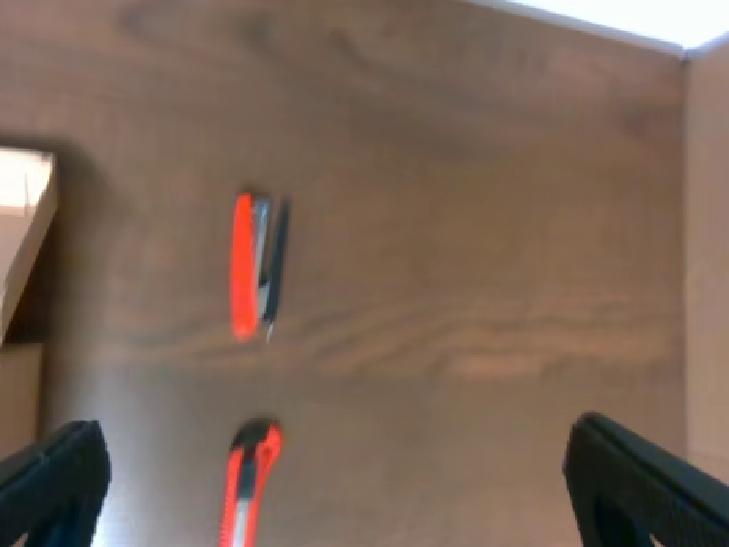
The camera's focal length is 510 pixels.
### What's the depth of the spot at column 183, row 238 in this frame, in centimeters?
37.8

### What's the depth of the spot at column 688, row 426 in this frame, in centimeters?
53.4

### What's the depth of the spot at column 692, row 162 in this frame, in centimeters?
55.4

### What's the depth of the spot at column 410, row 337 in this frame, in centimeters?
43.7

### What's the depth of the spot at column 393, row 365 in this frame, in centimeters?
43.1

